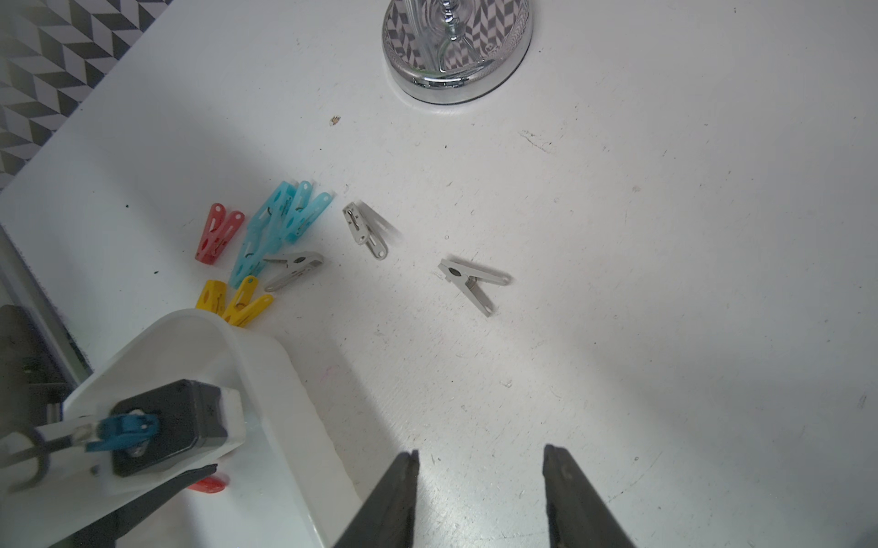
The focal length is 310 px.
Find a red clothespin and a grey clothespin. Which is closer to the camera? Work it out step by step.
Red clothespin: at (221, 227), depth ≈ 29.2 cm
Grey clothespin: at (461, 275), depth ≈ 24.7 cm
Depths: 24.7 < 29.2
Closer to the camera: grey clothespin
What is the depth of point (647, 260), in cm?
23.5
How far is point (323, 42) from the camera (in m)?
0.335
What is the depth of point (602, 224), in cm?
24.6
